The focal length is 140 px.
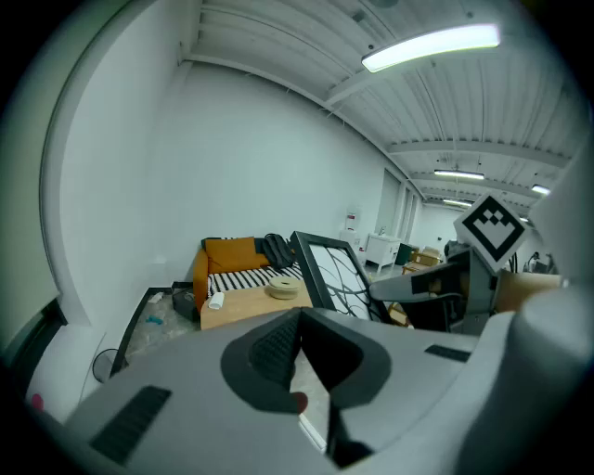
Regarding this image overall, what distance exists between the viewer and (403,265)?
3596mm

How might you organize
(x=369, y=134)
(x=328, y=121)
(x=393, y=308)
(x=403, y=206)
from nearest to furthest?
(x=393, y=308) < (x=328, y=121) < (x=369, y=134) < (x=403, y=206)

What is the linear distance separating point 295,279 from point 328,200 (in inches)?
62.84

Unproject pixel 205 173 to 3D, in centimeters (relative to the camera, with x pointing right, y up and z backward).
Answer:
(-96.6, 70.3, -125.6)

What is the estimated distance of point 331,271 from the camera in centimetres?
16.0

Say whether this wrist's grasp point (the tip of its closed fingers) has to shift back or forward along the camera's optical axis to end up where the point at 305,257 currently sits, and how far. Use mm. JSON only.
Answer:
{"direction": "forward", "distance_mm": 38}

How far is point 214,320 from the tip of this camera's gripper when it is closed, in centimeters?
77.3

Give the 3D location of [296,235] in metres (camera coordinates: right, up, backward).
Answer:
(0.000, 0.005, -0.167)

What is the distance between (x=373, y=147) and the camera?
2600mm

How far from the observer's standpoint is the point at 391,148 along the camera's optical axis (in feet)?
8.207

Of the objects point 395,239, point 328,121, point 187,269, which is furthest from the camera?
point 395,239

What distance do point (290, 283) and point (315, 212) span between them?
4.600 feet

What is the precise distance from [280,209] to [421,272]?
179.1 centimetres

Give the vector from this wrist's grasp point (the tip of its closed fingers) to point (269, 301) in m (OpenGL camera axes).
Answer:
(-0.187, -0.364, -0.762)

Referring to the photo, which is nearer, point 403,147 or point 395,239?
point 403,147

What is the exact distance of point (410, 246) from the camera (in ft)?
11.417

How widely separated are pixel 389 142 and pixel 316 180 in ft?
7.313

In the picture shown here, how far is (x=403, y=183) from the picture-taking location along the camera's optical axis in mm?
3925

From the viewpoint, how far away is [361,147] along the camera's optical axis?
2.387 meters

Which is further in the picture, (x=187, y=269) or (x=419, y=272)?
(x=187, y=269)

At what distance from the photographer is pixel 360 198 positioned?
8.758ft

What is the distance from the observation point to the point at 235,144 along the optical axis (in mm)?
1332

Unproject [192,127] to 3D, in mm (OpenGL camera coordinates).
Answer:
(-1098, 1180, -1038)

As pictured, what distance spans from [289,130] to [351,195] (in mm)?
1577

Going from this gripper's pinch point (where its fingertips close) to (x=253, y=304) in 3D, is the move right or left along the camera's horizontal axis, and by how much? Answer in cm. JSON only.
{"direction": "left", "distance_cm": 27.8}

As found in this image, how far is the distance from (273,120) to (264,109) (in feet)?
0.585

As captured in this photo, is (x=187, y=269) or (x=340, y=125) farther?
(x=340, y=125)
